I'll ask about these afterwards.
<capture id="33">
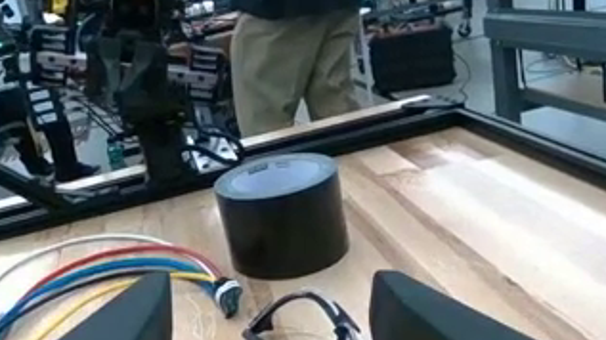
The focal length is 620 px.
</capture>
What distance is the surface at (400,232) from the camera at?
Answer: 556 mm
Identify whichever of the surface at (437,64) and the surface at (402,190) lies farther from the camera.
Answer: The surface at (437,64)
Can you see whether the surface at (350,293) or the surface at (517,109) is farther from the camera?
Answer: The surface at (517,109)
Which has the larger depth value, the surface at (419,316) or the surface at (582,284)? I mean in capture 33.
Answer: The surface at (582,284)
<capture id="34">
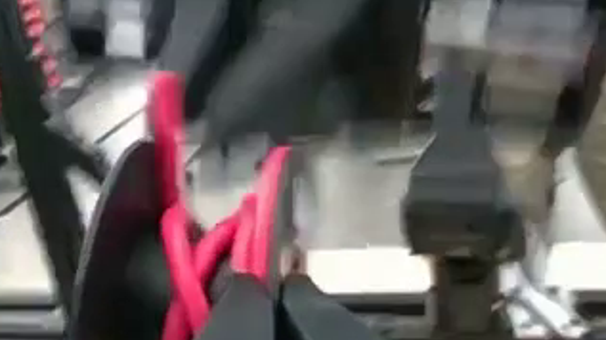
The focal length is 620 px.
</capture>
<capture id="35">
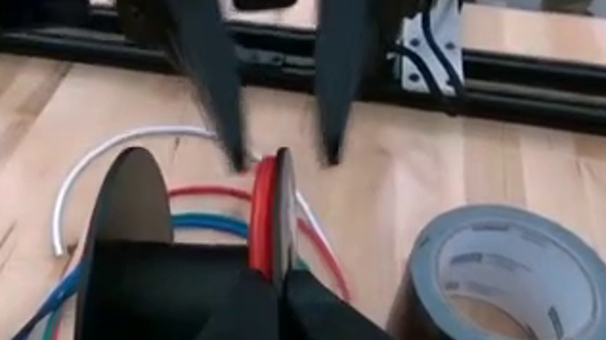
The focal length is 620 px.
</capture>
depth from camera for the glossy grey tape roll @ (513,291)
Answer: 387 mm
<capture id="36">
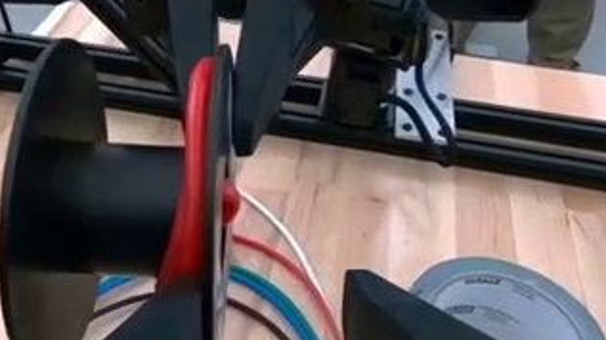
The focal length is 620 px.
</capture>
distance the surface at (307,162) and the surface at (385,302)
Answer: 450 mm
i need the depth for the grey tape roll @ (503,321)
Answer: 381 mm
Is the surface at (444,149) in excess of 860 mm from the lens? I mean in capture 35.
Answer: No
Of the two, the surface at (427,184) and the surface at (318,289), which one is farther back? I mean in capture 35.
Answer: The surface at (427,184)
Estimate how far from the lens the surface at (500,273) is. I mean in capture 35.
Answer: 385 mm
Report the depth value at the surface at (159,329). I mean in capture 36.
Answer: 77 mm
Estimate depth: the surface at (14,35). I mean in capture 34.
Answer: 495 mm
